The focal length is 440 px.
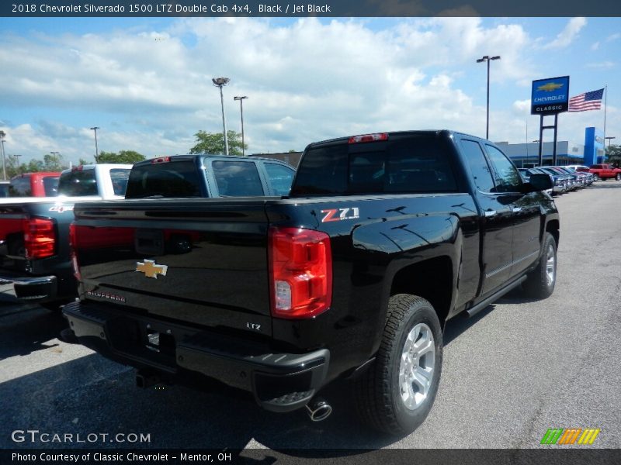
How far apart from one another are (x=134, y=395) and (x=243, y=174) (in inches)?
159

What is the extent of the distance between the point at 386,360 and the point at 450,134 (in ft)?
7.06

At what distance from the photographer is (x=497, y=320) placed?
4.89 meters

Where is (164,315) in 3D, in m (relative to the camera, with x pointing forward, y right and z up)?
(2.59, -0.86, -0.49)

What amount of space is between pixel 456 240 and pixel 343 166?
1.45 metres

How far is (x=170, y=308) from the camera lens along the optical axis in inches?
100

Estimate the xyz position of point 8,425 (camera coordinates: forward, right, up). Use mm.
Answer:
(3023, -2074, -1332)

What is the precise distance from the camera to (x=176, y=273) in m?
2.47

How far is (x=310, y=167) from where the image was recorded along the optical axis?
14.8 feet

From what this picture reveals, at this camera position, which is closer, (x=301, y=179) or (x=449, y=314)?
(x=449, y=314)

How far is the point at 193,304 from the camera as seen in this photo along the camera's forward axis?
95.6 inches

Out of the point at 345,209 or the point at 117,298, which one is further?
the point at 117,298

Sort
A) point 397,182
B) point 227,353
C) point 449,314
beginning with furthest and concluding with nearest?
1. point 397,182
2. point 449,314
3. point 227,353

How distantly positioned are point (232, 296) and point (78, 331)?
4.61ft

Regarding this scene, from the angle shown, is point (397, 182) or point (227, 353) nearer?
point (227, 353)

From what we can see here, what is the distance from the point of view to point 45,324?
5293 millimetres

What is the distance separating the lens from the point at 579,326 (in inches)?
179

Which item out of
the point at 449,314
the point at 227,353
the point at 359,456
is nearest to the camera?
the point at 227,353

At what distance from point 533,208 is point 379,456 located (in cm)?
361

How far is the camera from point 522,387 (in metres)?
3.31

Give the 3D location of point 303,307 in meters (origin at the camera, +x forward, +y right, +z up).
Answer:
(2.07, -0.03, -0.35)

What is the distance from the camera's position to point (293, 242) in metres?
2.03

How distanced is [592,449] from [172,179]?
224 inches
